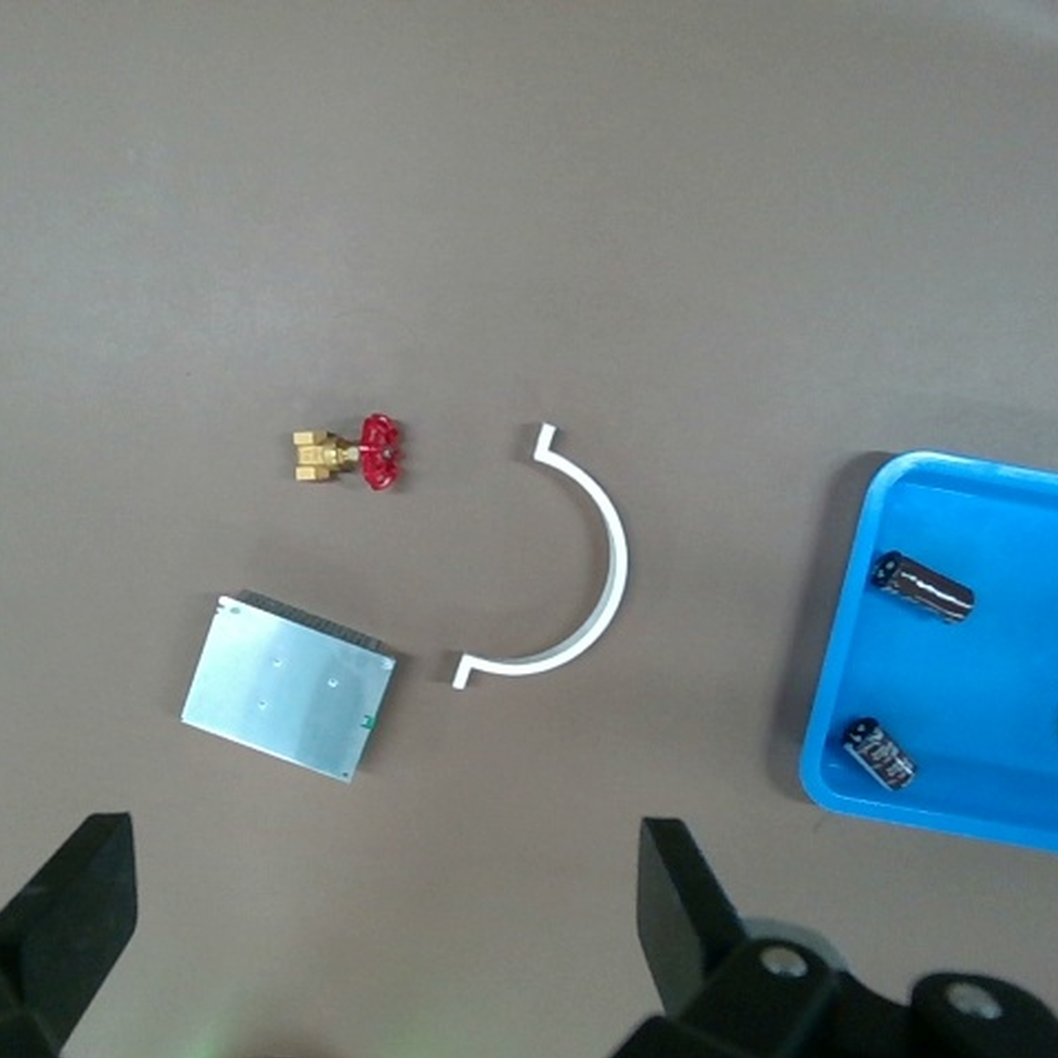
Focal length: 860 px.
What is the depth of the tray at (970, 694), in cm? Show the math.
Physical span ~ 25.9 cm
Opposite edges: (965, 833), (1030, 472)
Span in pixels = sqrt((1030 - 965)**2 + (833 - 472)**2) = 367 px
Distance = focal length * physical span / span in pixels = 860 * 25.9 / 367 = 60.7 cm
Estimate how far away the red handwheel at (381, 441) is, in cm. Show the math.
Physical span ~ 5.1 cm
Opposite edges: (381, 414), (381, 489)
Span in pixels = 489 - 414 = 75 px
Distance = focal length * physical span / span in pixels = 860 * 5.1 / 75 = 58.5 cm
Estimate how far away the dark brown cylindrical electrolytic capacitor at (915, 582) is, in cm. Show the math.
Physical span ~ 6.9 cm
Opposite edges: (876, 563), (971, 610)
Span in pixels = sqrt((971 - 876)**2 + (610 - 563)**2) = 106 px
Distance = focal length * physical span / span in pixels = 860 * 6.9 / 106 = 56.0 cm
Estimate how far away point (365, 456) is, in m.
0.572
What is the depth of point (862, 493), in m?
0.609
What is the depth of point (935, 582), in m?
0.589
